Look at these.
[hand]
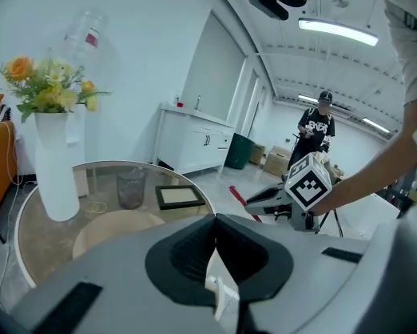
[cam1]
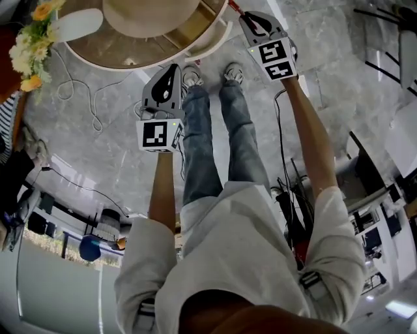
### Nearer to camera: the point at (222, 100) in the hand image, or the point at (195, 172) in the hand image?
point at (195, 172) in the hand image

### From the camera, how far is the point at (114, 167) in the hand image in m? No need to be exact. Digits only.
0.5

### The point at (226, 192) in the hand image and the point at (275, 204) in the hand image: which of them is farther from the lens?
point at (226, 192) in the hand image

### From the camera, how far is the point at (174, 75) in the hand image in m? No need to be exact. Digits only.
1.1

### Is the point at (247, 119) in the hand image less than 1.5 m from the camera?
no

